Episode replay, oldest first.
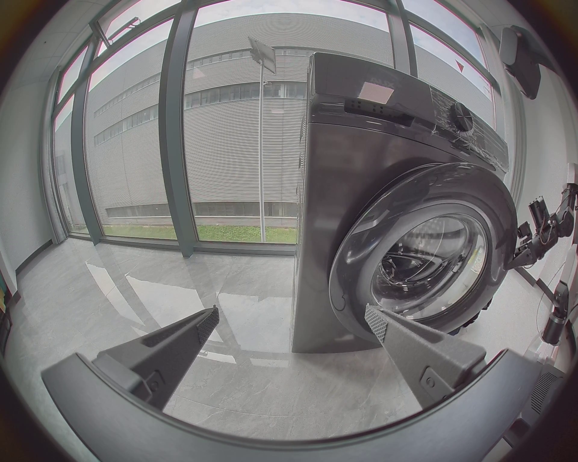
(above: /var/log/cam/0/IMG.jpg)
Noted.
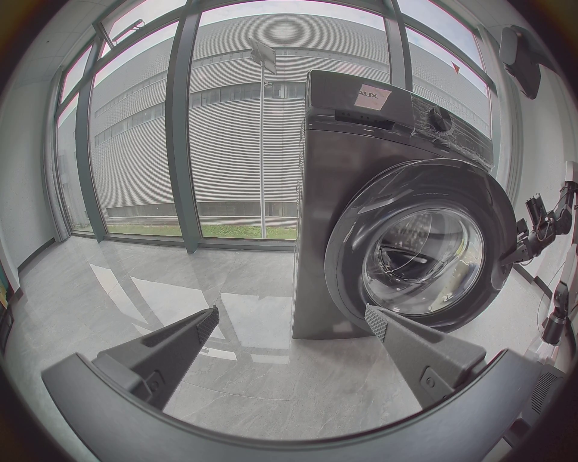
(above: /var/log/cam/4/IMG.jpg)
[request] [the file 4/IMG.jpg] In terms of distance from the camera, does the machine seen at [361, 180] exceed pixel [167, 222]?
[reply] No
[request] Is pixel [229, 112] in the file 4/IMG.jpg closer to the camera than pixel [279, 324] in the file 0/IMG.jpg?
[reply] No
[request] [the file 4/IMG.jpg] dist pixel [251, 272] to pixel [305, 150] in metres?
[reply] 0.837 m
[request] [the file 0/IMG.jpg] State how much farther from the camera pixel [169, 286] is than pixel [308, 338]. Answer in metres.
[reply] 0.335 m
